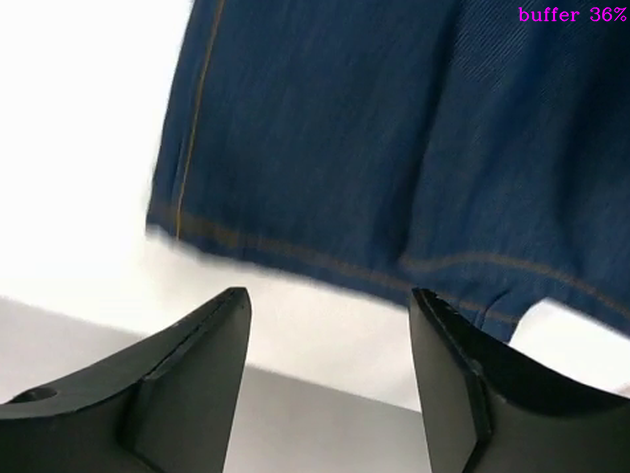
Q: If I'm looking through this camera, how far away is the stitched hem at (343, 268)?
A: 20.5 centimeters
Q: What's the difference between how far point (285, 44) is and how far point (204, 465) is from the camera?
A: 3.3 centimeters
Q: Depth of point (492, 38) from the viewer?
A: 13.2 centimeters
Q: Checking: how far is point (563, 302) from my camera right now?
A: 19.8 centimeters
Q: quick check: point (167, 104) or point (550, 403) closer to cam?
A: point (550, 403)
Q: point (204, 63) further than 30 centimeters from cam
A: no
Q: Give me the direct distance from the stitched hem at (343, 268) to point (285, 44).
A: 9.3 centimeters
